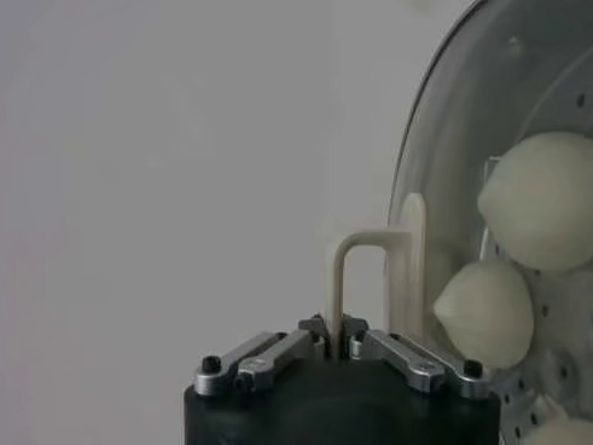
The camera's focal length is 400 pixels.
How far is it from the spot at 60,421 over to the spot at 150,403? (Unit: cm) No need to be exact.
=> 12 centimetres.
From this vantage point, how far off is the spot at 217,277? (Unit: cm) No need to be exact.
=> 52 centimetres.
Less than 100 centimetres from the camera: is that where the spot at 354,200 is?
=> Yes.
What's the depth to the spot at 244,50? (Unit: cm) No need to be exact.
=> 51 centimetres.
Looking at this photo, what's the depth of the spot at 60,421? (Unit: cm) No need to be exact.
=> 52 centimetres.
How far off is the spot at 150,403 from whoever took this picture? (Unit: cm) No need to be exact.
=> 51 centimetres.
